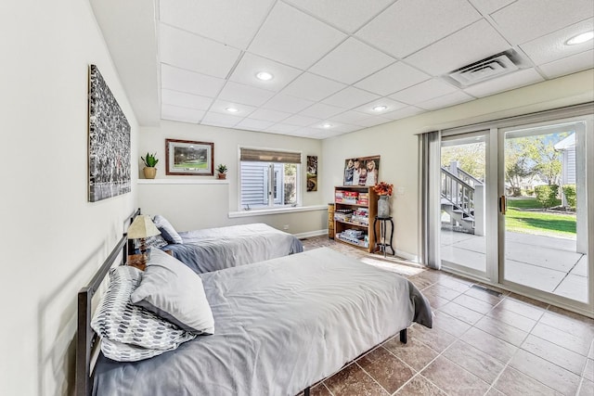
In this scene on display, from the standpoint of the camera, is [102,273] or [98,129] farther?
[98,129]

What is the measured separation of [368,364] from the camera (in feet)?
5.86

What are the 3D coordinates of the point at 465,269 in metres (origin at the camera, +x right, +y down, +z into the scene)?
(2.48, 1.05, 3.41)

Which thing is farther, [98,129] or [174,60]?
[174,60]

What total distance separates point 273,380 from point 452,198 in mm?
3736

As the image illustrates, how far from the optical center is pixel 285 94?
3014 mm

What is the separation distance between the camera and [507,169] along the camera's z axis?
2.97 meters

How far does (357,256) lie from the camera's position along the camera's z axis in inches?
169

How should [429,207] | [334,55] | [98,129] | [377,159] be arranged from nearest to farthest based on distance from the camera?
[98,129]
[334,55]
[429,207]
[377,159]

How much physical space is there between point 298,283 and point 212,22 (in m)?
2.08

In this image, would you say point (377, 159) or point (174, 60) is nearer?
point (174, 60)

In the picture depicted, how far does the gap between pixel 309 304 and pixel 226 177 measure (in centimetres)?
378

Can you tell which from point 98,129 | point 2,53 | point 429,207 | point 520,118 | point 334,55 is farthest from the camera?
point 429,207

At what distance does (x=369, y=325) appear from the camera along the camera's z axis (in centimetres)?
167

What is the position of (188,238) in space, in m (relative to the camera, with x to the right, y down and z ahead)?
(-1.52, 0.57, 3.26)

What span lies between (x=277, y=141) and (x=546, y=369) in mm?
5085

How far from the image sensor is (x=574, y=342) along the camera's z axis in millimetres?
2002

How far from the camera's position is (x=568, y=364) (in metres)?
1.77

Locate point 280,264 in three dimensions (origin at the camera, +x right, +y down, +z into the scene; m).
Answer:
(-0.16, 0.65, 2.26)

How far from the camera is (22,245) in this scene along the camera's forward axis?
711mm

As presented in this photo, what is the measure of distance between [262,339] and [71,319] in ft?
2.90

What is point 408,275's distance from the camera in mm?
3432

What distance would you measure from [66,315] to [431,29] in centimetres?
282
